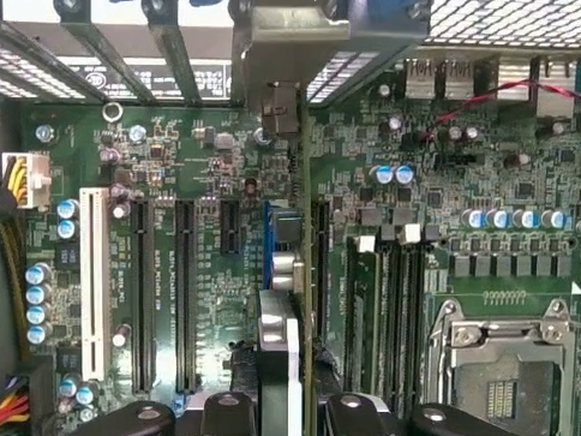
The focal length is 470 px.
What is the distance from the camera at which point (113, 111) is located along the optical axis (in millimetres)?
212

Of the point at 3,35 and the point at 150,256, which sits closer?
the point at 3,35

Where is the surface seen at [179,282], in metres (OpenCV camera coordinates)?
(-0.053, 0.031, 0.220)

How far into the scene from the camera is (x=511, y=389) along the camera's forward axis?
0.800 feet

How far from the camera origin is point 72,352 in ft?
0.70

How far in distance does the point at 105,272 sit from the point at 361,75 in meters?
0.14

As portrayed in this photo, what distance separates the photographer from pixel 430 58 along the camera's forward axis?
8.15 inches

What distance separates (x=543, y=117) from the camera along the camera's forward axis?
0.21 meters

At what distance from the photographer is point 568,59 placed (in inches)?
8.09

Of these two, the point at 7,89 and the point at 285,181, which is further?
the point at 285,181

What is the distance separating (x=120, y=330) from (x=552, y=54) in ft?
0.73

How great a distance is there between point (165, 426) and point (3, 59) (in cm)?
11.6

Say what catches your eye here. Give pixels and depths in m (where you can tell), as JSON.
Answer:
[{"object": "silver processor socket", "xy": [504, 387], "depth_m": 0.243}, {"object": "gpu", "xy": [280, 333]}, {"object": "green motherboard", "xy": [174, 163], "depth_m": 0.217}]

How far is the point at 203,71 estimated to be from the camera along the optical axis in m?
0.16

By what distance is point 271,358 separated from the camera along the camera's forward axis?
130 millimetres

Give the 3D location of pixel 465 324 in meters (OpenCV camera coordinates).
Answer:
(0.085, 0.052, 0.237)

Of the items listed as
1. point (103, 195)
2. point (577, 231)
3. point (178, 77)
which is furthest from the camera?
point (577, 231)

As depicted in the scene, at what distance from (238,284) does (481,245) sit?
0.12m
